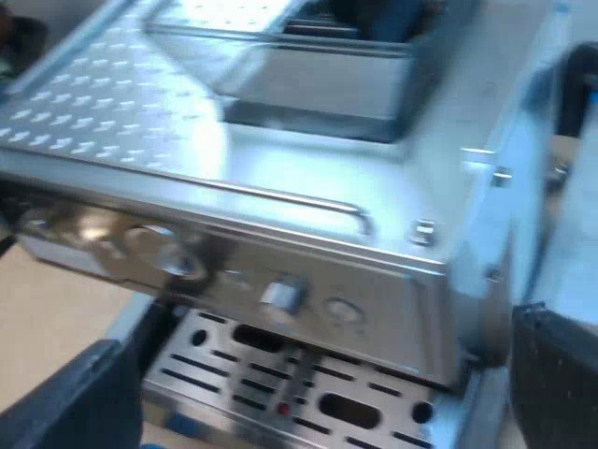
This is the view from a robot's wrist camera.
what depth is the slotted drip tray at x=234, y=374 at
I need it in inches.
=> ~20.2 inches
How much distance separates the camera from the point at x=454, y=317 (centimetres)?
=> ~23.9 centimetres
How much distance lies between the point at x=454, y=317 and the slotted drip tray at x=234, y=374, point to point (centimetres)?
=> ~31.5 centimetres
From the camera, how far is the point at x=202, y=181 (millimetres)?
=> ~270 millimetres
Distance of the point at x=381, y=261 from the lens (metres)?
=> ~0.223 metres
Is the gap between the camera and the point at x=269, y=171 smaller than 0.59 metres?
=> yep
